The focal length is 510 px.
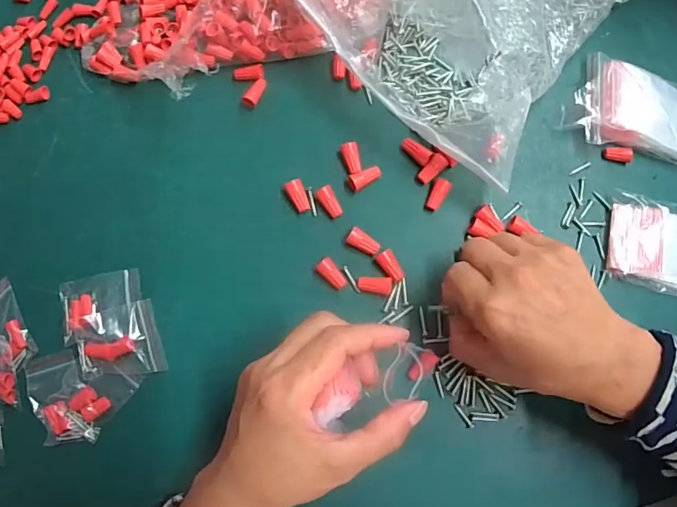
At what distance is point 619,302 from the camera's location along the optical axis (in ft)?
1.11

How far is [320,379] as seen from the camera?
24.8 cm

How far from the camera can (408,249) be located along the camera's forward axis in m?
0.35

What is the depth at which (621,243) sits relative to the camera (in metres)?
0.33

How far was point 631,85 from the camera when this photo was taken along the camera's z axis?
34.3 cm

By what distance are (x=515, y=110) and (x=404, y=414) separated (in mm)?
210

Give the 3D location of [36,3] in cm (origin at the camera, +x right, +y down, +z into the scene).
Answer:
(-30.9, -23.4, 39.9)

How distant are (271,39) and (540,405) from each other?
0.33 meters

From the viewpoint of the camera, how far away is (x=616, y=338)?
248 mm

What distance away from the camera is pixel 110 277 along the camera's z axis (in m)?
0.35

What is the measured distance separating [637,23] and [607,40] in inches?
1.83

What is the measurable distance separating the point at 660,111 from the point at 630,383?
234mm

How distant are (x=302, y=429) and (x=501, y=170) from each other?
203mm

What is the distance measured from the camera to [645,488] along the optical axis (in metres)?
0.29

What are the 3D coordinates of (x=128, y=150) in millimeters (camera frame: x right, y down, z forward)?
(-167, -76, 373)

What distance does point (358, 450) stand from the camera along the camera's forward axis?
0.815 feet

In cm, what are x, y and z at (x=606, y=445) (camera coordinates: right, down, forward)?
(18.4, 14.3, 30.9)
